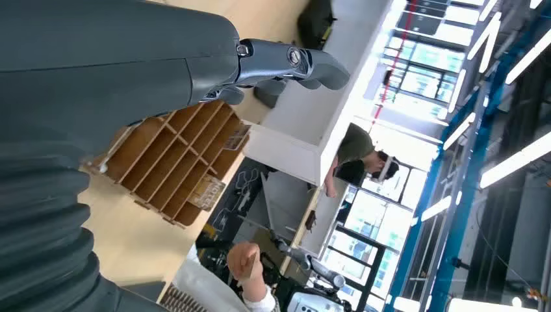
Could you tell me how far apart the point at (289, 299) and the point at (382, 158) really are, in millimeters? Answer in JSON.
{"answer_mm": 1321}
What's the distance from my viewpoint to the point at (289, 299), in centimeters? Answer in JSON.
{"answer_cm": 189.4}
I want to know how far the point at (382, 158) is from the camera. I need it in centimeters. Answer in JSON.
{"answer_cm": 234.9}
